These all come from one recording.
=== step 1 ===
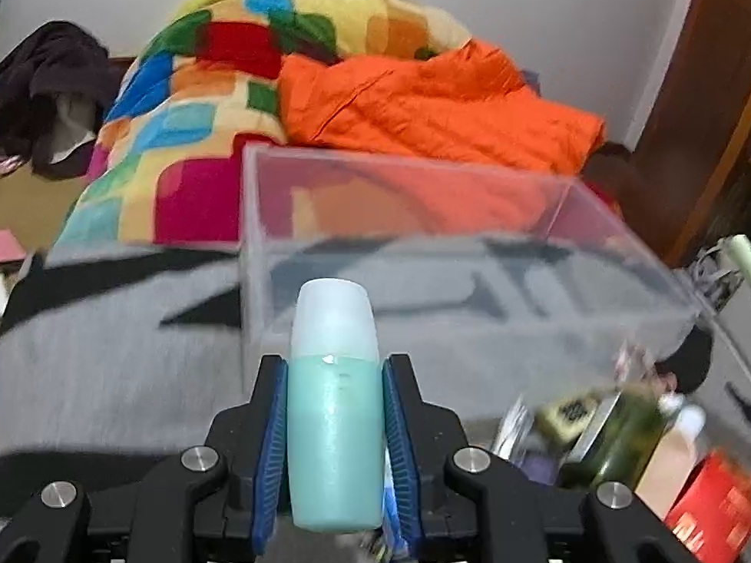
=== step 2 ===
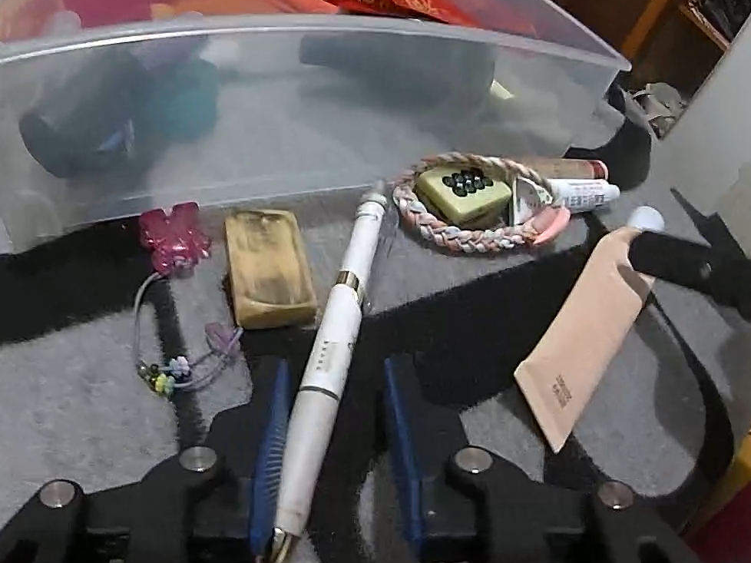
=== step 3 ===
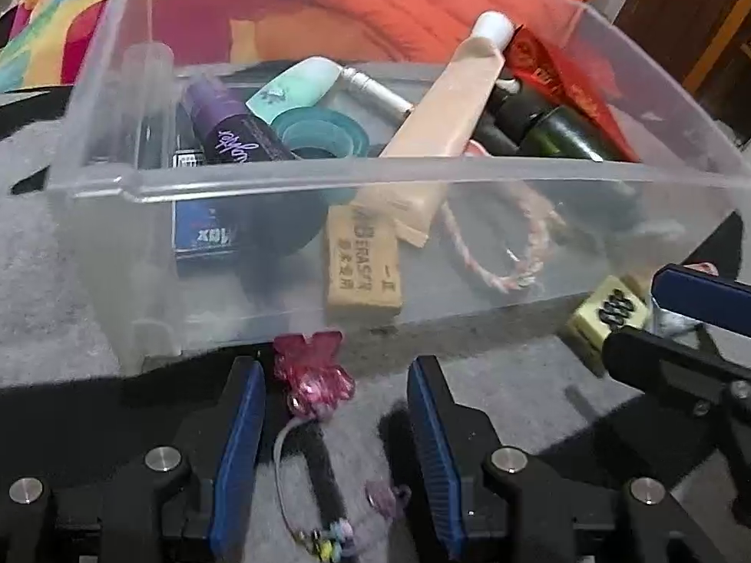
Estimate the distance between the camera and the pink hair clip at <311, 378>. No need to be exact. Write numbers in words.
thirteen centimetres
